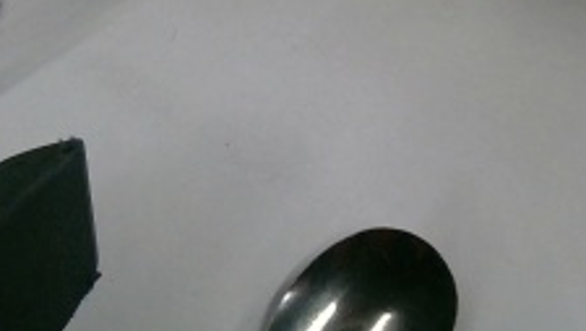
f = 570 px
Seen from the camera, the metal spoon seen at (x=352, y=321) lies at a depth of 13.8cm.
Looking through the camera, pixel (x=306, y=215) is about 16.6cm away.
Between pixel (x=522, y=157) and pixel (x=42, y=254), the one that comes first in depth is pixel (x=42, y=254).
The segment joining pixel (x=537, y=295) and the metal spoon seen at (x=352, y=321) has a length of 5.9cm.
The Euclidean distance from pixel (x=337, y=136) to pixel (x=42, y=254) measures 12.3cm.
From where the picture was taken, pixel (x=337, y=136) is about 18.5cm away.
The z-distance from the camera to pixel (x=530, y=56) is 22.2cm.
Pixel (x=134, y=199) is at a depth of 16.2cm.
